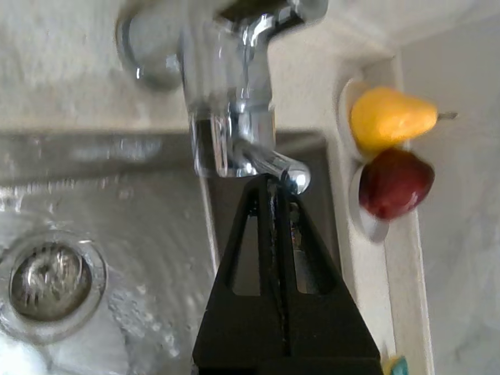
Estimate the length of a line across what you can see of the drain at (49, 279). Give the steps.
Actual size ≈ 12.0 cm
Endpoints: (27, 340), (67, 232)
Apparent size = √((67 − 27)² + (340 − 232)²) = 115 px
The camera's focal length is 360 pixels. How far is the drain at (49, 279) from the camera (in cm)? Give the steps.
Distance = focal length × actual size ÷ apparent size = 360 × 12.0 ÷ 115 = 37.6 cm
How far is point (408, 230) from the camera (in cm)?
51.0
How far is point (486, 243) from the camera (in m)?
0.460
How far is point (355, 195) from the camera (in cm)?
46.1
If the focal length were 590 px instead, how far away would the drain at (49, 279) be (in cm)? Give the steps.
Distance = focal length × actual size ÷ apparent size = 590 × 12.0 ÷ 115 = 61.6 cm
